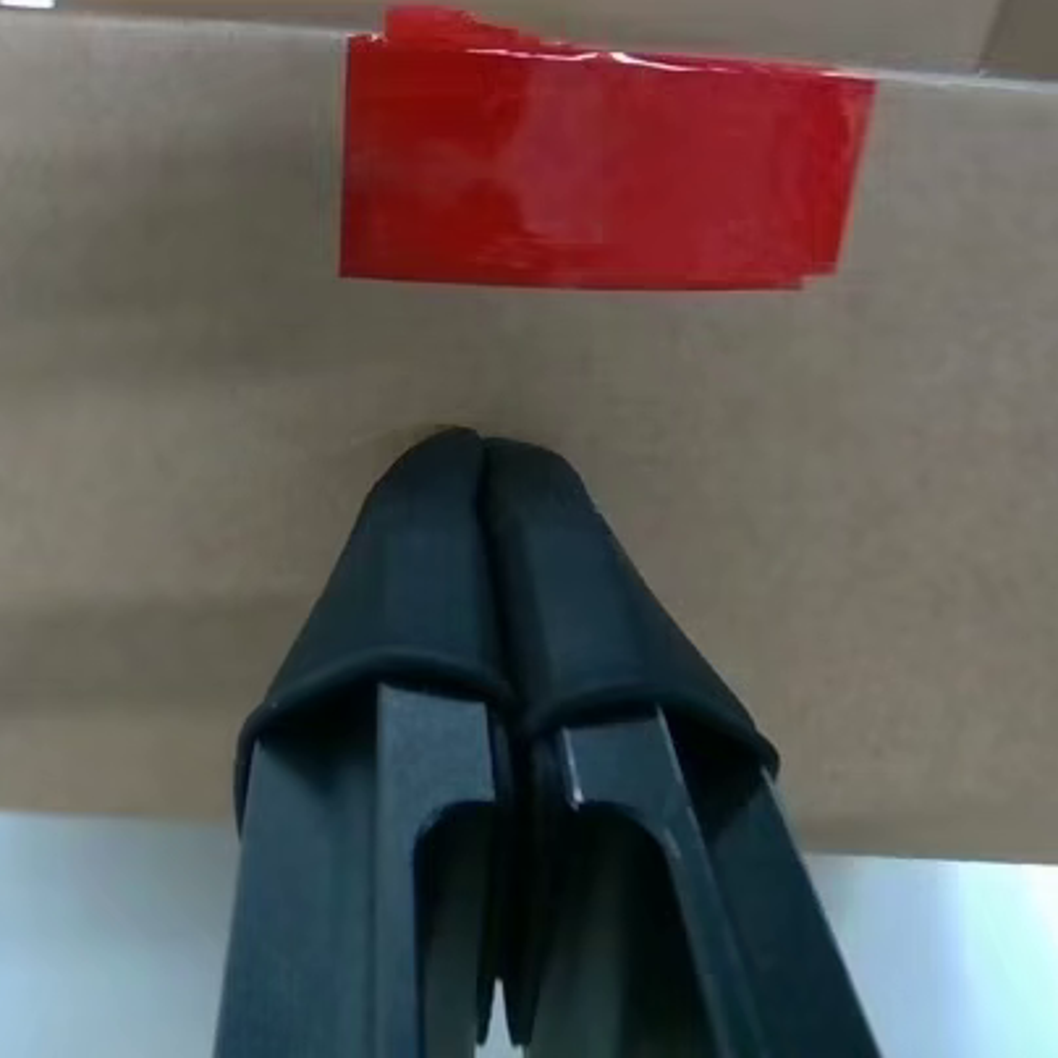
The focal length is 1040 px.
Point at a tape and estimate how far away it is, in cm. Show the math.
Position in the image: (603, 166)
Edges: (345, 141), (858, 167)
Size in pixels = √((858 − 345)² + (167 − 141)²) = 514 px
Real size ≈ 4.7 cm
Depth = focal length × real size ÷ size in pixels = 1040 × 4.7 ÷ 514 = 9.5 cm
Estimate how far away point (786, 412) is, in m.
0.100
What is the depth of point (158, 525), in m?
0.102
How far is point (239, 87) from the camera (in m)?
0.090
